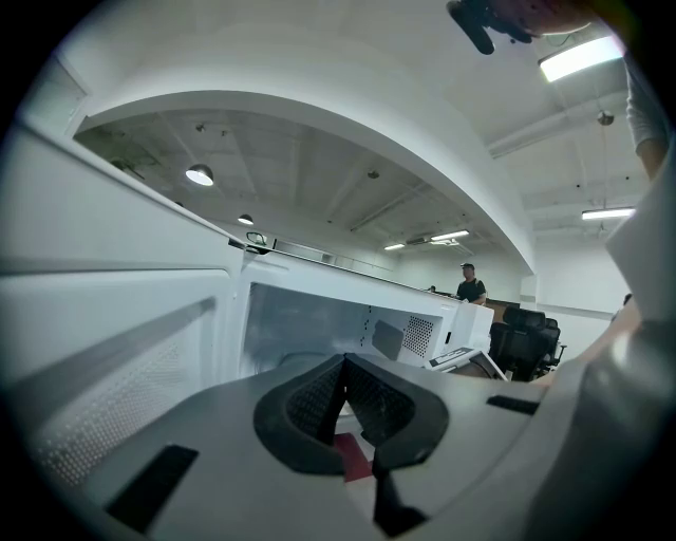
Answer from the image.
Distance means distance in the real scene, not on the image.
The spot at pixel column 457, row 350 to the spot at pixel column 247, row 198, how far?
approximately 18.3 feet
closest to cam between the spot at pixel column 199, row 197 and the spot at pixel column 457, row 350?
the spot at pixel column 457, row 350
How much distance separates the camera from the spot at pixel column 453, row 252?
approximately 14.6 feet
